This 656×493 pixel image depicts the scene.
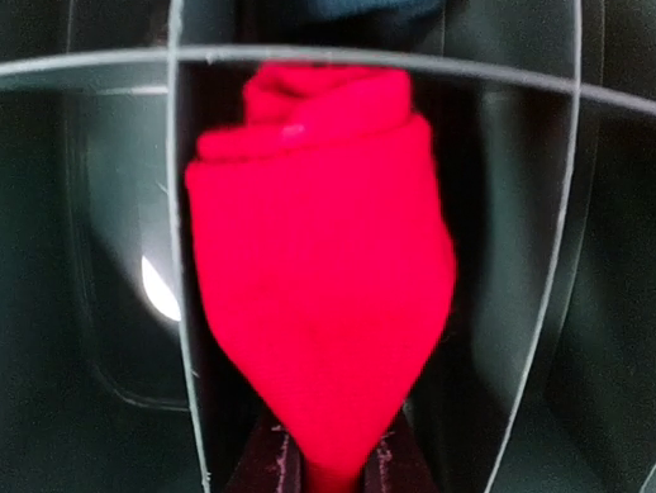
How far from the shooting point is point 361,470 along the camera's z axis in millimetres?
62

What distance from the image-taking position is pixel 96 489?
0.322 ft

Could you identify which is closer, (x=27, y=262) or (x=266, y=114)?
(x=266, y=114)

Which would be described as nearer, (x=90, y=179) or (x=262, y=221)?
(x=262, y=221)

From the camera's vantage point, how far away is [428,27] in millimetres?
113

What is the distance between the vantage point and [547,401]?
15.1 cm

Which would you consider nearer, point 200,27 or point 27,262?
point 200,27

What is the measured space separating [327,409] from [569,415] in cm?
12.3

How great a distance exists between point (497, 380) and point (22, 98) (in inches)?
5.22

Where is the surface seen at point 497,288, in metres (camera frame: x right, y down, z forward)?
(0.035, 0.009, 0.085)

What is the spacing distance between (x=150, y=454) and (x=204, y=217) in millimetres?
101

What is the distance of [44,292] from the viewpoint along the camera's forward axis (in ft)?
0.354

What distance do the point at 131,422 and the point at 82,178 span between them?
0.270 ft

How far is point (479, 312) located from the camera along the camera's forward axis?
93 millimetres

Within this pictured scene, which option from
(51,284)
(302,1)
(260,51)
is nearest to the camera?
(260,51)

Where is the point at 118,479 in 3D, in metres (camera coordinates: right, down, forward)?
(-0.062, 0.069, 0.106)

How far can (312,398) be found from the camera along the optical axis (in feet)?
0.199

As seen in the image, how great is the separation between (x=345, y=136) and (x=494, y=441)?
69 millimetres

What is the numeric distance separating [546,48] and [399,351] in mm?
56

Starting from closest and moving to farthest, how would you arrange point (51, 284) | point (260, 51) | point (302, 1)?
1. point (260, 51)
2. point (302, 1)
3. point (51, 284)

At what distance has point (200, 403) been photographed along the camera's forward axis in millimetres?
68

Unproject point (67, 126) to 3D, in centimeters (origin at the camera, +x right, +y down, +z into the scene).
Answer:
(-7.9, -3.6, 11.2)

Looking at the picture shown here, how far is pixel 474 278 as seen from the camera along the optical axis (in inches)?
3.74
